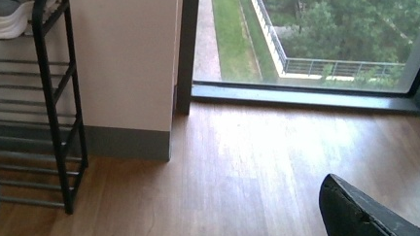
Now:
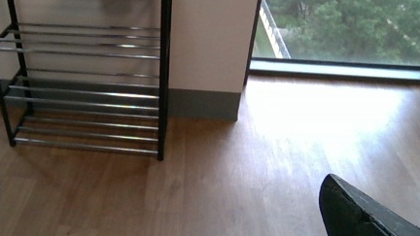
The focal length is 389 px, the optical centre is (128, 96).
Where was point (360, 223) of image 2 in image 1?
on the gripper
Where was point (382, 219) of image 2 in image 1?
on the gripper
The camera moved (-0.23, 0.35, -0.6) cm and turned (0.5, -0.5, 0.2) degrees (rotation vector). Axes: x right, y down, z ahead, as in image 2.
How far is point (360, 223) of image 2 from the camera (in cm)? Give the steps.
Match in image 1: it moves with the camera, so can't triangulate
Estimated depth ≈ 8.3 cm
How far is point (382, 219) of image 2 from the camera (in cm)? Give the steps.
Match in image 1: it moves with the camera, so can't triangulate
Estimated depth ≈ 8.1 cm
